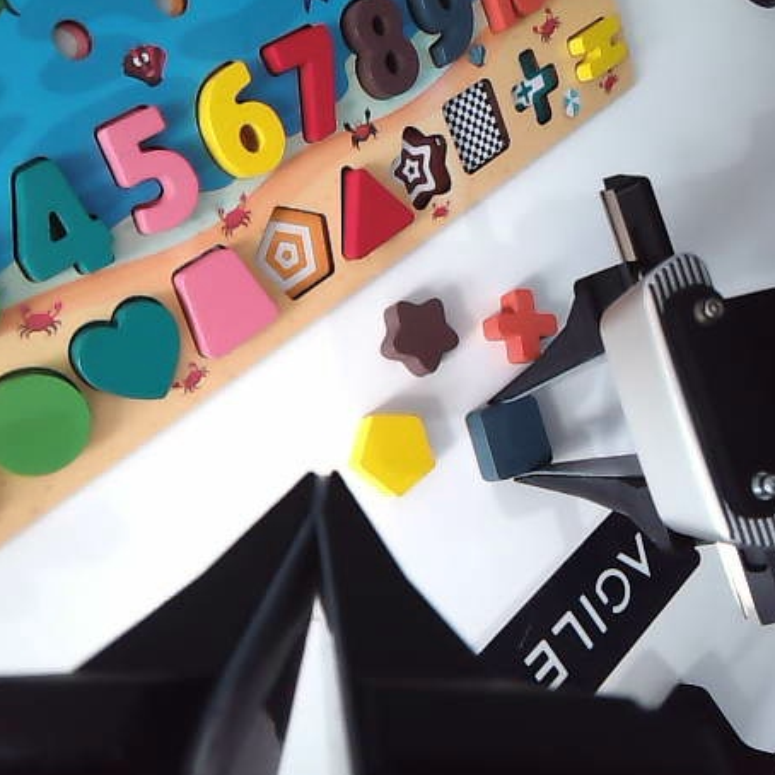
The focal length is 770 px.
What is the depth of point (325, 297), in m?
0.320
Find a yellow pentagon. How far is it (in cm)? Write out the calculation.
Pixel: (391, 458)
Endpoints: (392, 413), (392, 494)
Span in the image = 494 - 413 = 81 px
Actual span ~ 3.3 cm
Depth = focal length * actual span / span in the image = 770 * 3.3 / 81 = 31.4 cm
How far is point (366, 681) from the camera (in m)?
0.071
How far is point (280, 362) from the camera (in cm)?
31.3
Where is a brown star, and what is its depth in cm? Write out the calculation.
Pixel: (419, 342)
Endpoints: (419, 304), (419, 374)
Span in the image = 374 - 304 = 70 px
Actual span ~ 3.0 cm
Depth = focal length * actual span / span in the image = 770 * 3.0 / 70 = 33.0 cm
